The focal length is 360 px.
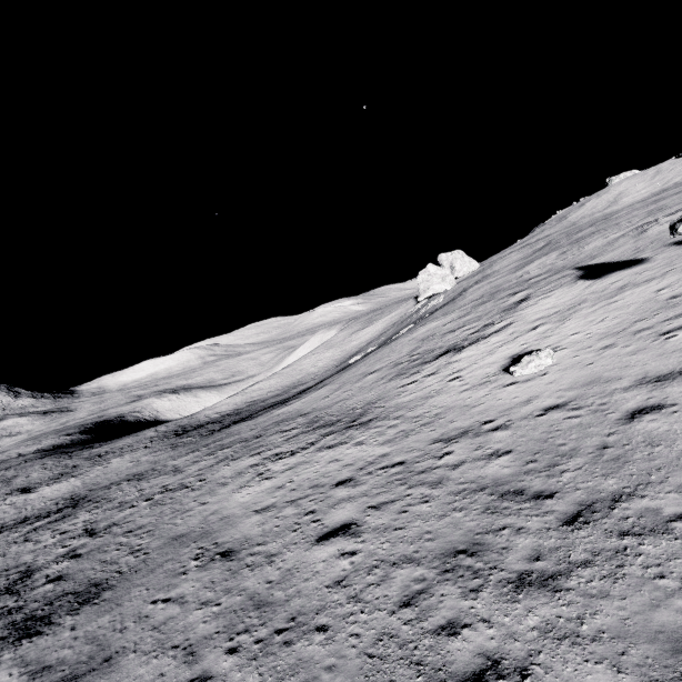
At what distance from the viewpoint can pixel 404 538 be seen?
9.70 m

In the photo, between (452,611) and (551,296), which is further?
(551,296)

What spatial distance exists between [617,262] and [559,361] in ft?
46.1

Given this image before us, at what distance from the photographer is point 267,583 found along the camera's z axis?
10.3 metres

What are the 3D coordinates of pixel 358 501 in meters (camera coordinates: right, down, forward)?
(0.61, 5.69, 12.50)

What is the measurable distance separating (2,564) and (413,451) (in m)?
25.9

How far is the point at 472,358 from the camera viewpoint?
21.2 metres

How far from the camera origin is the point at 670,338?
13.1 m

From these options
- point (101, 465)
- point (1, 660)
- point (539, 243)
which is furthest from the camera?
point (539, 243)

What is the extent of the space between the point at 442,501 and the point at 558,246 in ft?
142

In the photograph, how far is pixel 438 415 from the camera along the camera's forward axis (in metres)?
16.3

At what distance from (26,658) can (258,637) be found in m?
9.07

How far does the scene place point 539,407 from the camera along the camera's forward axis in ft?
42.9

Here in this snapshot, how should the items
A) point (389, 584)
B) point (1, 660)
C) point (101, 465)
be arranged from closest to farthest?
point (389, 584), point (1, 660), point (101, 465)

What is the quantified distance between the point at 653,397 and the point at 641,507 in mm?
4696

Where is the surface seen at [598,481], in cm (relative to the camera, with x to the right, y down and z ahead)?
(629, 345, 869)

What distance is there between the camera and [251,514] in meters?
15.1

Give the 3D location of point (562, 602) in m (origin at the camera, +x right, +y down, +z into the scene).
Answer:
(3.99, 4.72, 6.38)

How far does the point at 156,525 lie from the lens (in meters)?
18.2

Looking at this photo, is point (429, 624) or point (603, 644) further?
point (429, 624)

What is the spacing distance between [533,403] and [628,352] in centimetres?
410

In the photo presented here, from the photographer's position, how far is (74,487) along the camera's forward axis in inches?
1574

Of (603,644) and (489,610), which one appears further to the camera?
(489,610)
